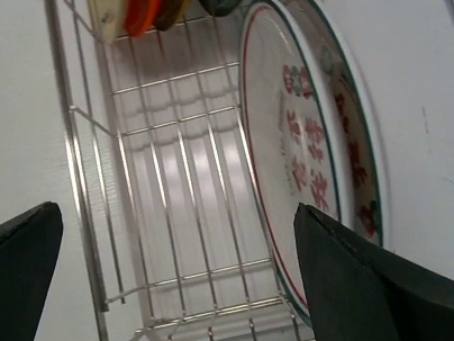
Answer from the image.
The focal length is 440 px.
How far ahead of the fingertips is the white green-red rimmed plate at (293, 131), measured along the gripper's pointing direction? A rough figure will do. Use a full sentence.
Looking down the gripper's axis, the fingertips are behind the white green-red rimmed plate at (293, 131) by 12 centimeters.
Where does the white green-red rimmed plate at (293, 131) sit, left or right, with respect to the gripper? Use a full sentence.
With respect to the fingers, the white green-red rimmed plate at (293, 131) is located on the right.
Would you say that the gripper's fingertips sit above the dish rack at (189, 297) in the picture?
Yes.
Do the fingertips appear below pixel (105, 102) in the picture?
Yes.
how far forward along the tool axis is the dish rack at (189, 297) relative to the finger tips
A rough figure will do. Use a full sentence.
The remaining forward travel before the fingers are even with the dish rack at (189, 297) is 7 centimeters.
